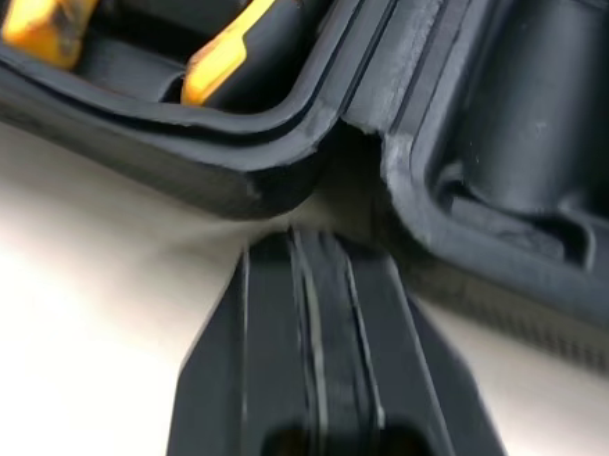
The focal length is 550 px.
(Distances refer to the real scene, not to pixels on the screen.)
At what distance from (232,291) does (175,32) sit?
5.5cm

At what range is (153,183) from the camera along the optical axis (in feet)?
0.341

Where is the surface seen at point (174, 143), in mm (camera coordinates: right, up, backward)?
(-19, 13, -80)

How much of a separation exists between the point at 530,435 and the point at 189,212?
72mm

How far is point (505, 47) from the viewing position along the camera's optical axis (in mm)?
105

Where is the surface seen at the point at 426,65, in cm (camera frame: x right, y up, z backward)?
(2.0, 2.7, -9.0)

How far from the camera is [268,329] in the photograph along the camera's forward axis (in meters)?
0.063

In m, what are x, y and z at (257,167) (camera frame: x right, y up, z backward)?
(-0.007, 0.009, -0.079)

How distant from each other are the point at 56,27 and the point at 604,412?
4.49 inches

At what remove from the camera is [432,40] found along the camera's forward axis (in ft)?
0.304

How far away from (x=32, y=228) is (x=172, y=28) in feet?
0.157

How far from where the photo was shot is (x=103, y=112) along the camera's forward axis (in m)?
0.081

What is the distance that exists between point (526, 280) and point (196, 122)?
0.053 meters

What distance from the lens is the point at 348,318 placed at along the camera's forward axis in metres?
0.066

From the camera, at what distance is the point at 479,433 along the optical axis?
0.056 meters

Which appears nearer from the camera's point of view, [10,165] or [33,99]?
[33,99]

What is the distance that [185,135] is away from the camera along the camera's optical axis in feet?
0.267

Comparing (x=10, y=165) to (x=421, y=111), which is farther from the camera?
(x=10, y=165)

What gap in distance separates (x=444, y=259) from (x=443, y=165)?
1.9 centimetres

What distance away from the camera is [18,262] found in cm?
10.4
